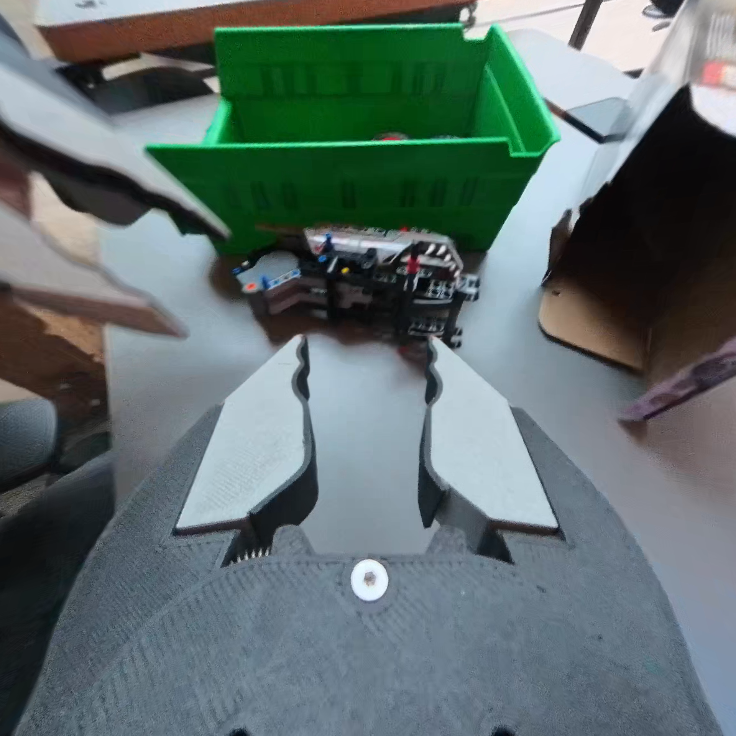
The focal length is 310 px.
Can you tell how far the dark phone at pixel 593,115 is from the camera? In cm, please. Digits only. 41.8
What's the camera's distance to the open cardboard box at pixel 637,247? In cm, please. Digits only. 29.3
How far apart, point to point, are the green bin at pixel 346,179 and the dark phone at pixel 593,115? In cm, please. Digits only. 42.5
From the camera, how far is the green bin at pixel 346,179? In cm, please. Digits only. 22.8
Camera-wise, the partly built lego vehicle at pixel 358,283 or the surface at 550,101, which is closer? partly built lego vehicle at pixel 358,283
